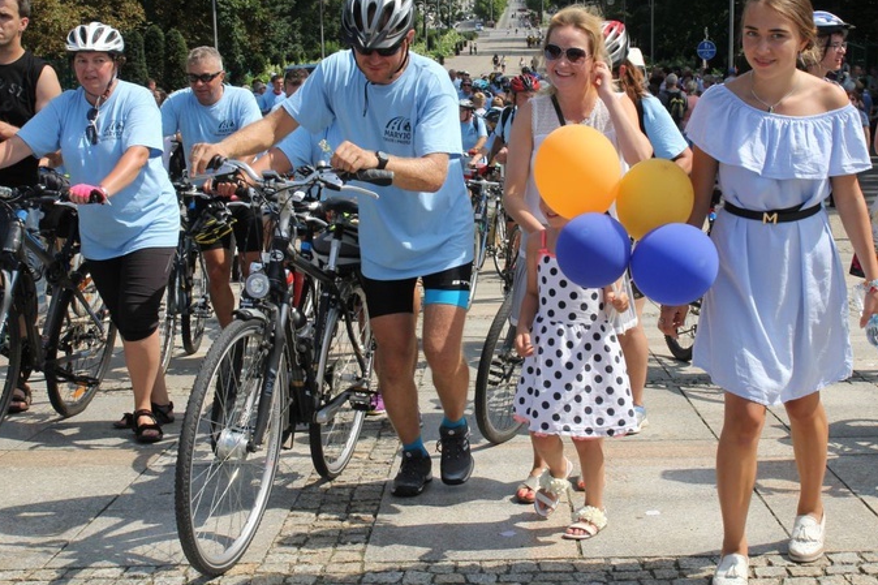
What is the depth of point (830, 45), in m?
6.582
